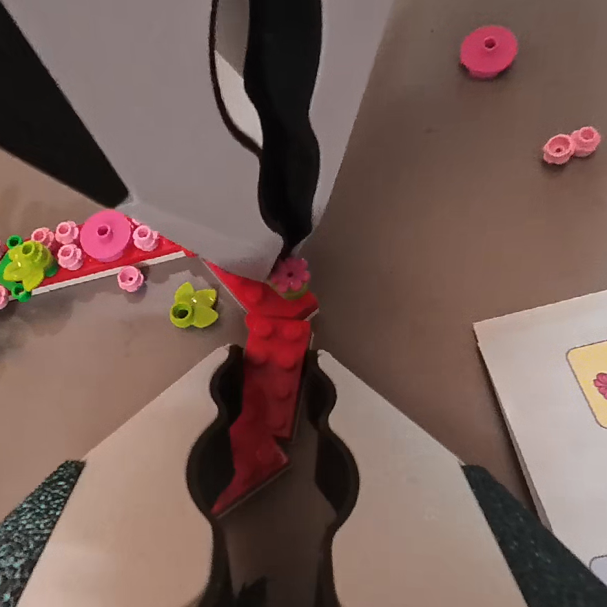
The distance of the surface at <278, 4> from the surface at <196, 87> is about 24 millimetres.
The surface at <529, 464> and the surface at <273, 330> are 72 millimetres apart.
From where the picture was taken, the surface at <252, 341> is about 146 millimetres away.
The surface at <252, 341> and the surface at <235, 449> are 29 millimetres apart.
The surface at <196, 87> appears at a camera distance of 85 millimetres.
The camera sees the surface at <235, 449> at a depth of 137 millimetres.
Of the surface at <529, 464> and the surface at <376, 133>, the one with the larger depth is the surface at <376, 133>.
